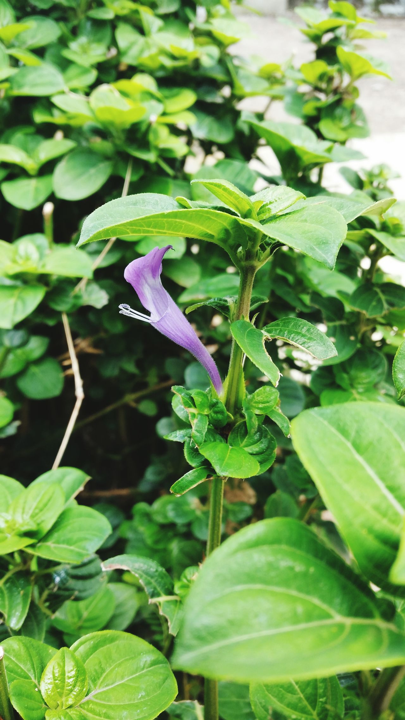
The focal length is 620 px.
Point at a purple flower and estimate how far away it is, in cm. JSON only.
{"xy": [164, 309], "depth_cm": 20.0}
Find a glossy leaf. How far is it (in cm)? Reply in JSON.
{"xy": [151, 584], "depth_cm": 22.5}
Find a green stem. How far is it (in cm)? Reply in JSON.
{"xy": [236, 349], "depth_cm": 18.8}
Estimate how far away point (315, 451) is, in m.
0.146
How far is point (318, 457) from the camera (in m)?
0.145
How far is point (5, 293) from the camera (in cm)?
32.4
